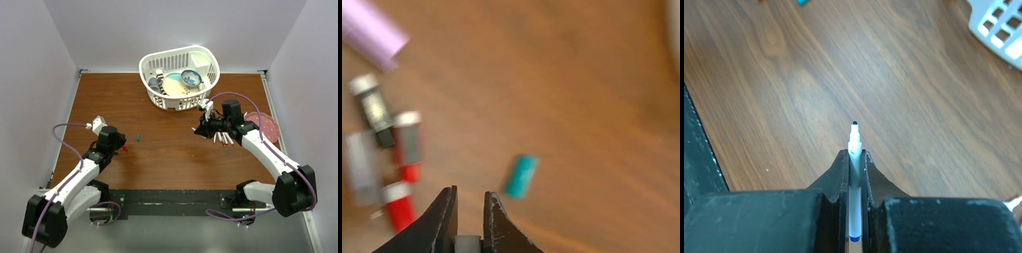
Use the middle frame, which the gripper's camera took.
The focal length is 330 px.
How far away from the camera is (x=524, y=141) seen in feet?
0.78

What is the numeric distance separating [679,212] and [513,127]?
0.22 metres

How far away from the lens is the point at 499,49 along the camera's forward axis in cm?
22.7

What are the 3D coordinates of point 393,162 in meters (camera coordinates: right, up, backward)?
(-0.069, -0.021, -0.187)

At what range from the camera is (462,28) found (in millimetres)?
212

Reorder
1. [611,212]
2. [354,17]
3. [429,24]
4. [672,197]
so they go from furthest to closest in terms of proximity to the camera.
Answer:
1. [672,197]
2. [611,212]
3. [429,24]
4. [354,17]

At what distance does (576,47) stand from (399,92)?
0.14 meters

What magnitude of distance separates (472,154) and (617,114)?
142 millimetres

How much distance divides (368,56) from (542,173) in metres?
0.14

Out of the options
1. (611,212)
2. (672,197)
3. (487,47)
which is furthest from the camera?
(672,197)

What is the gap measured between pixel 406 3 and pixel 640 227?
274mm

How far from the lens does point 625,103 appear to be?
29.7 cm

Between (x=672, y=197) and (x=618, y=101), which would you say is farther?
(x=672, y=197)

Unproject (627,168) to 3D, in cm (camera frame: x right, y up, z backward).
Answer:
(10.4, -3.8, -30.0)

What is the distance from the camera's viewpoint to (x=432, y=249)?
0.261 feet

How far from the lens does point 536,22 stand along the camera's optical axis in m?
0.24

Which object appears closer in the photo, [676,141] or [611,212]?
[611,212]

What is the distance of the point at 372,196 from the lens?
0.584 feet

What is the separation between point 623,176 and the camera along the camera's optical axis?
0.974ft

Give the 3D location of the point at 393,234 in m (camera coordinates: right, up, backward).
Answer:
(-0.069, -0.063, -0.187)

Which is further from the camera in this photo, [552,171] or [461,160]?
[552,171]

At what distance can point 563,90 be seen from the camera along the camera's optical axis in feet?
0.85

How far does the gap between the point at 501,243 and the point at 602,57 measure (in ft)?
0.75
